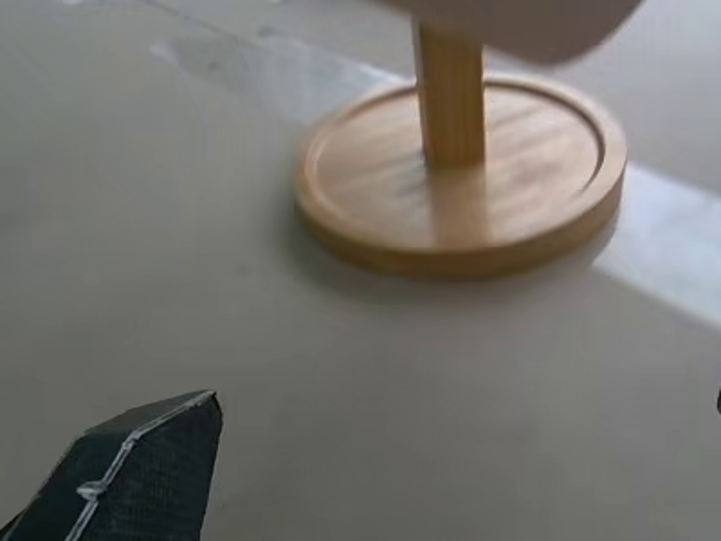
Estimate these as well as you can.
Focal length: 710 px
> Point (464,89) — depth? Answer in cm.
24.5 cm.
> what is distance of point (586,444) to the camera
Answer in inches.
7.0 in.
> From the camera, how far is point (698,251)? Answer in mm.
231 mm.
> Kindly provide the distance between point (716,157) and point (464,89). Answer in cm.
10.5 cm.
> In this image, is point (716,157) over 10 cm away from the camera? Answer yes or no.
Yes.
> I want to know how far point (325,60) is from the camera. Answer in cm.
37.9 cm.
